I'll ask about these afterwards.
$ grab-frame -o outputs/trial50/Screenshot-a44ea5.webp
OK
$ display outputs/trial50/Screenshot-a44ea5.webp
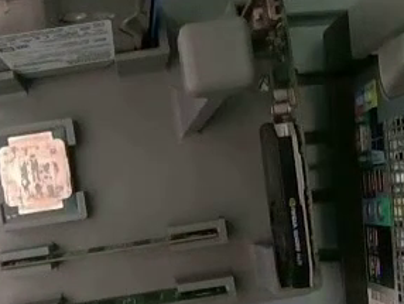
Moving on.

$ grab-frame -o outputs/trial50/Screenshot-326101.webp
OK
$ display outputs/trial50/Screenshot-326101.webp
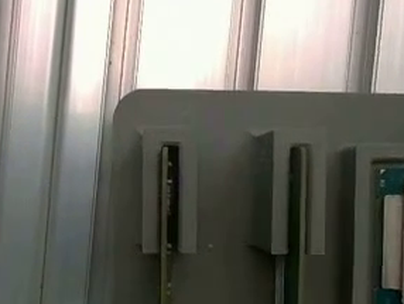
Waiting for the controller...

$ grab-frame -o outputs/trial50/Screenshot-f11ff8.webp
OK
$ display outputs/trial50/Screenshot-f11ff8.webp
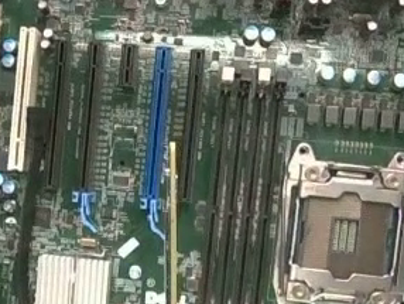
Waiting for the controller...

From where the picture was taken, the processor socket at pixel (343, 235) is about 33 cm away.
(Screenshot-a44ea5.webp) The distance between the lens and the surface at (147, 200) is 36 cm.
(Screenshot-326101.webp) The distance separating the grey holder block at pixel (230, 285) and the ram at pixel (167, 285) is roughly 2 cm.
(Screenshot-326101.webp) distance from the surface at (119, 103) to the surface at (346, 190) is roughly 8 cm
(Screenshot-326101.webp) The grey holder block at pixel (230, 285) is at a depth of 17 cm.
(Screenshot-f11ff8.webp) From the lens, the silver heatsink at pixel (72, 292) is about 33 cm away.
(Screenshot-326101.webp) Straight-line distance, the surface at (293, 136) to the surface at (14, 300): 10 cm.
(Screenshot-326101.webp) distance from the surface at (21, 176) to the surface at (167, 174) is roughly 5 cm
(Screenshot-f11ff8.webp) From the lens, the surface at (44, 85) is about 34 cm away.
